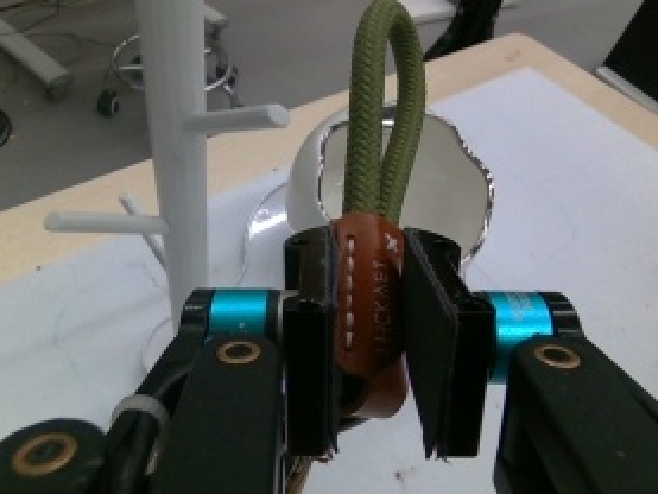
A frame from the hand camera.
Need depth of the keychain @ x=374, y=257 from the camera.
A) 5.6 cm
B) 11.0 cm

B) 11.0 cm

is pixel x=519, y=393 behind pixel x=329, y=131 depth-wise
A) No
B) Yes

A) No

Who is nearer to the camera, pixel x=214, y=20 or pixel x=606, y=250?
A) pixel x=214, y=20
B) pixel x=606, y=250

B) pixel x=606, y=250

